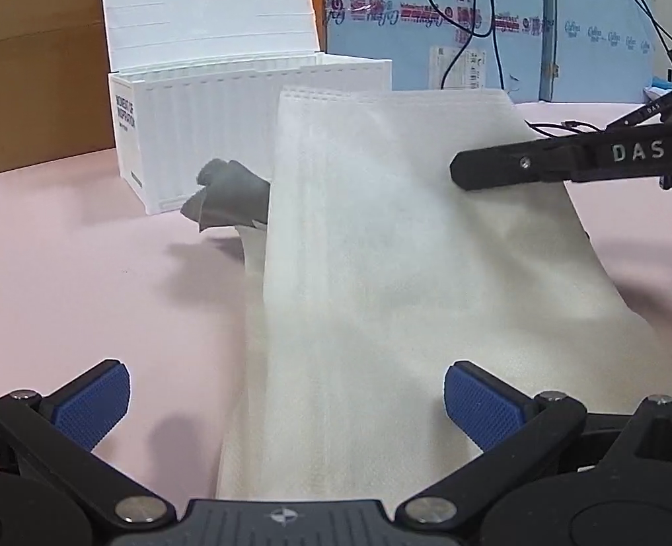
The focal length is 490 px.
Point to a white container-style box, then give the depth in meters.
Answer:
(217, 141), 0.334 meters

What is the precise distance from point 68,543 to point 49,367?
0.168m

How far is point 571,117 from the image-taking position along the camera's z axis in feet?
2.411

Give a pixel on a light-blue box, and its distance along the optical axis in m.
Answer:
(428, 8), 0.599 m

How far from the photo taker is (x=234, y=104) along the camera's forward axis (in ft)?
1.083

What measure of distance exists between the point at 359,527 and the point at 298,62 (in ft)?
1.515

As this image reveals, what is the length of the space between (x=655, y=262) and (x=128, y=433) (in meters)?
0.331

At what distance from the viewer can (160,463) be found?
0.152 meters

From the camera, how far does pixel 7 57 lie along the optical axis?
38.5cm

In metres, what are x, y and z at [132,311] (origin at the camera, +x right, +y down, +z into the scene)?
(-0.101, 0.020, 0.231)

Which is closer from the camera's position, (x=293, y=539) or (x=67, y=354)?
(x=293, y=539)

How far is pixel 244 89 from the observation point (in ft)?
1.082

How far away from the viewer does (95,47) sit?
0.434 meters

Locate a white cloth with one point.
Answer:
(388, 279)

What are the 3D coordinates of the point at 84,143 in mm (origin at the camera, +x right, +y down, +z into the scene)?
(-274, -141, 480)

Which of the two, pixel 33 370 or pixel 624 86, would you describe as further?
pixel 624 86

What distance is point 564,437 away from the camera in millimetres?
83

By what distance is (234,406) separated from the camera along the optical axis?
0.175 meters

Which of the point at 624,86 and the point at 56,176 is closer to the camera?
the point at 56,176

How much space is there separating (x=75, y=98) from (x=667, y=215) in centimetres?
59.5
